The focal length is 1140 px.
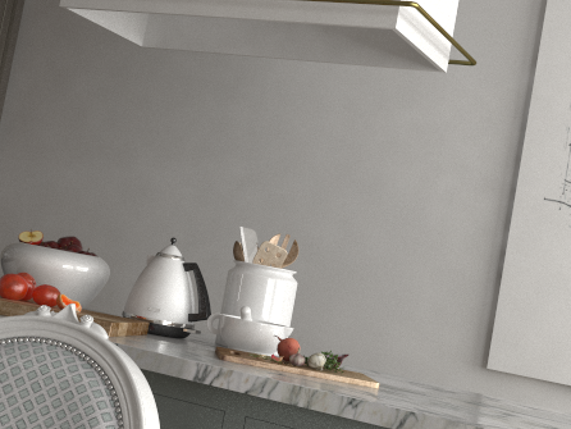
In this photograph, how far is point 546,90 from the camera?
389 cm

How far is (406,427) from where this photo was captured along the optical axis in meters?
1.97

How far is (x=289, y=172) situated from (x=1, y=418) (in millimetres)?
3144

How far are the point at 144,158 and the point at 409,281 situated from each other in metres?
1.21

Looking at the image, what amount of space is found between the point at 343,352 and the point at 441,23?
1.67m

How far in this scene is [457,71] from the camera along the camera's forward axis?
13.3 feet

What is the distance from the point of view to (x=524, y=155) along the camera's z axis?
389 centimetres

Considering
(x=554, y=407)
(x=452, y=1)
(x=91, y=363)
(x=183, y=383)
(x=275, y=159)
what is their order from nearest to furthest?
(x=91, y=363) → (x=183, y=383) → (x=452, y=1) → (x=554, y=407) → (x=275, y=159)

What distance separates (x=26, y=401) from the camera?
1.17 meters

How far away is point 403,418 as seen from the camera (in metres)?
1.97

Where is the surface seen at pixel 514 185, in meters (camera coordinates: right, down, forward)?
(0.78, -0.10, 3.93)

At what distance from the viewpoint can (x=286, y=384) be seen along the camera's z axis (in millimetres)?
2065

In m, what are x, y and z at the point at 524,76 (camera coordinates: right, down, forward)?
(0.82, -0.48, 3.97)

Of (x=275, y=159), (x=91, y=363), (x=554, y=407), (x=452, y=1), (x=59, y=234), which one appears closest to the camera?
(x=91, y=363)

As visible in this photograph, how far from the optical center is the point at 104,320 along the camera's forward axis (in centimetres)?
236

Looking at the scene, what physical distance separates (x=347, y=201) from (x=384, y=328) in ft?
1.57

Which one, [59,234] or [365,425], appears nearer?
[365,425]

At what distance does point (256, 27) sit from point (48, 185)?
6.36 ft

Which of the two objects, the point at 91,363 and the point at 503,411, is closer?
the point at 91,363

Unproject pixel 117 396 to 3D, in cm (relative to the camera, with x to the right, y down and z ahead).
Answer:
(-17, 18, 114)

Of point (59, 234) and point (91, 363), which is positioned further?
point (59, 234)

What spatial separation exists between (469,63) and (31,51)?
8.31 feet

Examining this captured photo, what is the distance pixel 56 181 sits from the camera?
4.69 m
